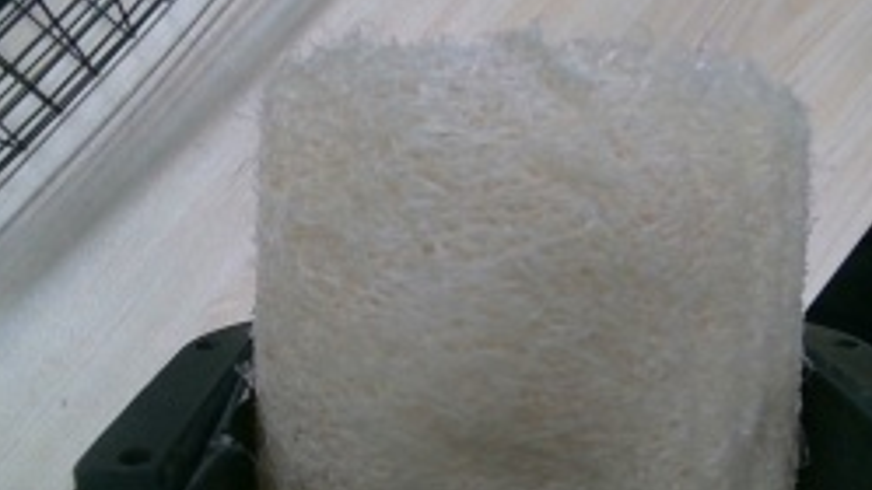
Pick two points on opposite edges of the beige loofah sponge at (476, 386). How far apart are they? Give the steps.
Actual span ≈ 5.6 cm
Edge pixels: (257, 386), (796, 386)
Apparent span = 796 - 257 = 539 px
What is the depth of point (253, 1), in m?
0.206
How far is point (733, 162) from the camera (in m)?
0.067
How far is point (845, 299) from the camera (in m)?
0.316
